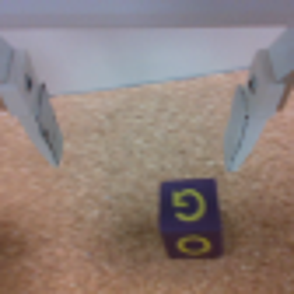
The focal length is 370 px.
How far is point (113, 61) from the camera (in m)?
0.34
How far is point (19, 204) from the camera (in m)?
0.27
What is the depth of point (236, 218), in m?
0.24
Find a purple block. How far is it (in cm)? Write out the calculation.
Location: (190, 225)
Edges: (192, 180), (192, 257)
Size in the image = 257 - 180 = 77 px
Real size ≈ 4.5 cm
Distance from the camera = focal length * real size / size in the image = 370 * 4.5 / 77 = 21.6 cm
